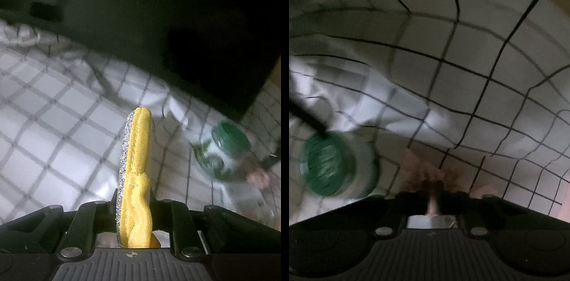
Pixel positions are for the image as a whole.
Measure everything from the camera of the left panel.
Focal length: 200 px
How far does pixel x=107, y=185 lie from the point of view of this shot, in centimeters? About 21.8 cm from the camera.
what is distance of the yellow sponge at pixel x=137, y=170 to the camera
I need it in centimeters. Roughly 9.6 cm.
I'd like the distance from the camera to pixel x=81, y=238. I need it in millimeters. About 65 mm from the camera.
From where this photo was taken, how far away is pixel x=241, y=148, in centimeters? Roughly 29.6 cm.
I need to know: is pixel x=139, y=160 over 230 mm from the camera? nope
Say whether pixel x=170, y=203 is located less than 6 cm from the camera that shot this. nope
